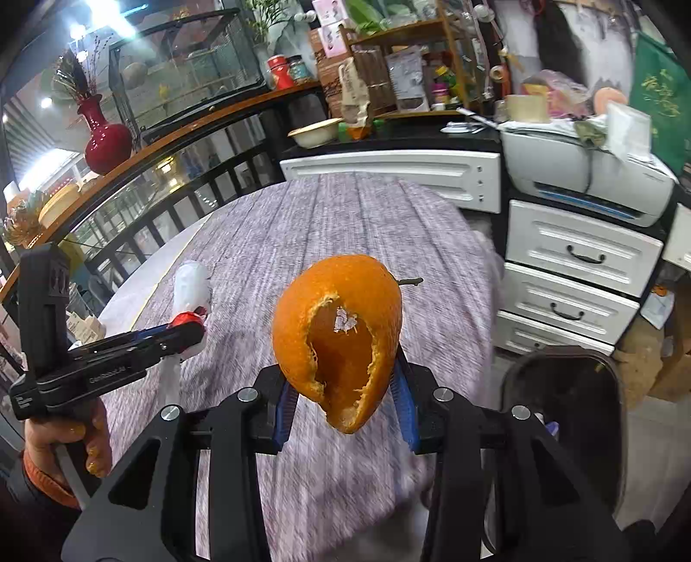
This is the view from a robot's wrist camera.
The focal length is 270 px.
[request] How far is the surface at <518, 191> from me, looking through this camera? In centimetres, please.
[reply] Approximately 48.4 cm.
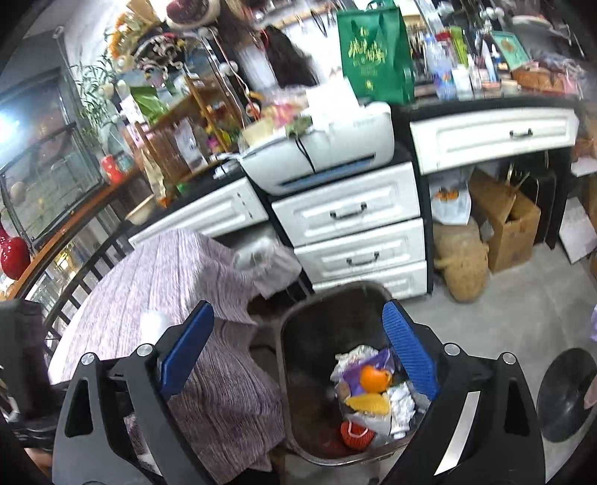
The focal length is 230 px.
[request] How far is the surface at <284, 181> from me, looking through this camera? In centimetres, please.
[reply] Approximately 60.6 cm.
